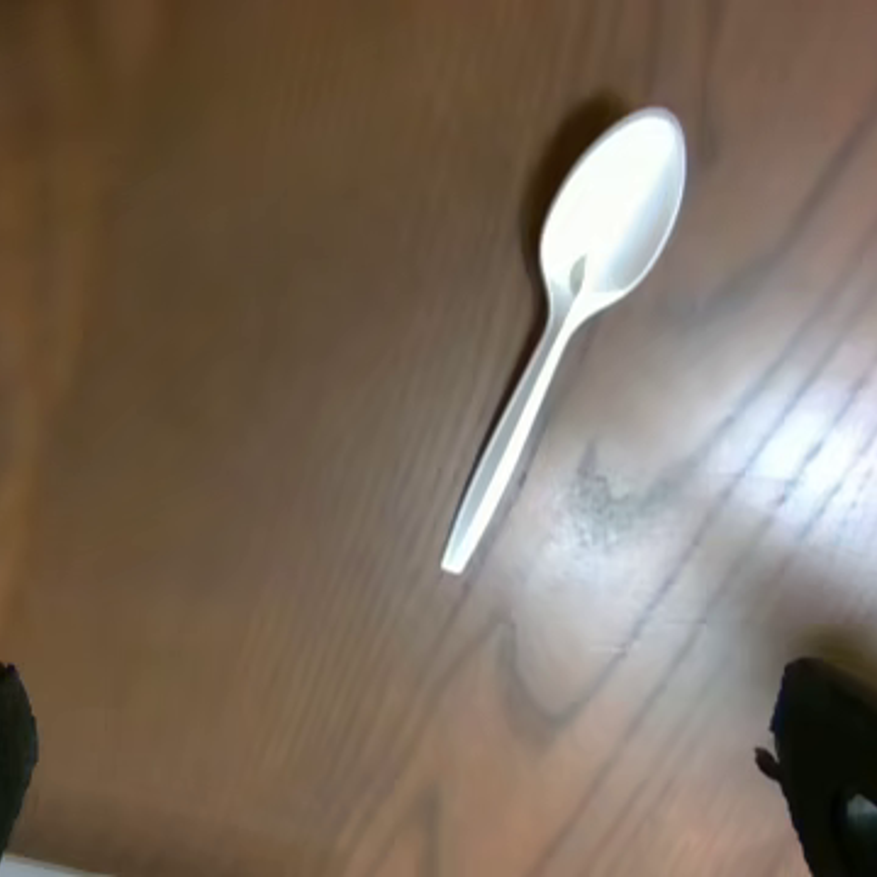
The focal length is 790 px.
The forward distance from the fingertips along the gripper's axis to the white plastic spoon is 17.7 centimeters.
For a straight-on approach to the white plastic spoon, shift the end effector 7.0 centimeters to the right and 3.8 centimeters up.
